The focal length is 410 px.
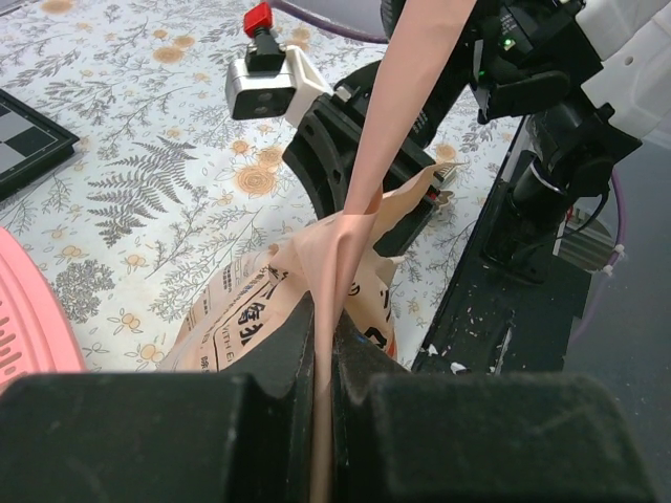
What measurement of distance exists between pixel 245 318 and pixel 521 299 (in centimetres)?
34.2

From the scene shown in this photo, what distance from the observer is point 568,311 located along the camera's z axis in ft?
1.345

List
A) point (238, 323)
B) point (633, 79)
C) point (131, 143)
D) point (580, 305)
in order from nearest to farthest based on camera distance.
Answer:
point (238, 323)
point (633, 79)
point (580, 305)
point (131, 143)

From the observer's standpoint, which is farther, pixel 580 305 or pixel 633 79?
pixel 580 305

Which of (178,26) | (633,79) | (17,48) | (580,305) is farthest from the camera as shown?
(178,26)

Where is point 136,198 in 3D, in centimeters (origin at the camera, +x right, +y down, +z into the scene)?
(-19.7, -5.9, 42.2)

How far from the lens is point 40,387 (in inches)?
1.31

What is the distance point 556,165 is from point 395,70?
35.1 centimetres

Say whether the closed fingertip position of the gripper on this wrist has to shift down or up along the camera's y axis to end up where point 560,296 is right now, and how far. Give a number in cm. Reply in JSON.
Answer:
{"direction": "down", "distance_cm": 2.4}

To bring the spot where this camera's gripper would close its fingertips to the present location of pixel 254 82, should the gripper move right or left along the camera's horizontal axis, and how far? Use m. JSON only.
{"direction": "left", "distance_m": 0.044}

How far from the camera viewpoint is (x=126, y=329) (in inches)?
13.59

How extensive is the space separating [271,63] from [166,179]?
236mm

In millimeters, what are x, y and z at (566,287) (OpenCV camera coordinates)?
(250, 34, 426)

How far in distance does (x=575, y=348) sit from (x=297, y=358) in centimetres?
39.1

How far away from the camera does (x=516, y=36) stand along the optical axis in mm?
276

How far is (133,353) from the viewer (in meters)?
0.335

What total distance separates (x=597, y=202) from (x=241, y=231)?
0.430 metres

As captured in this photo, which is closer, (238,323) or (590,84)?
(238,323)

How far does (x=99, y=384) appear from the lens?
0.033 metres

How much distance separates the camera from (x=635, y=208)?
0.509 m

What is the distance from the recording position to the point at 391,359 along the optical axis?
88mm

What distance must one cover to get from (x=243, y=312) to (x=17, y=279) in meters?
0.204

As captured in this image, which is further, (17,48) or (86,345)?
(17,48)

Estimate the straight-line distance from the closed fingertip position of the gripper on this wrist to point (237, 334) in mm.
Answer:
35

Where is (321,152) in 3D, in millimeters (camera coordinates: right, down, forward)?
(-4, -64, 254)

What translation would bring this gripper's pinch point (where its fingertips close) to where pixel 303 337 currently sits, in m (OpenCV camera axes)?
(-0.004, 0.002, -0.048)

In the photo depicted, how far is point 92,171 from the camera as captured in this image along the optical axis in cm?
43.6
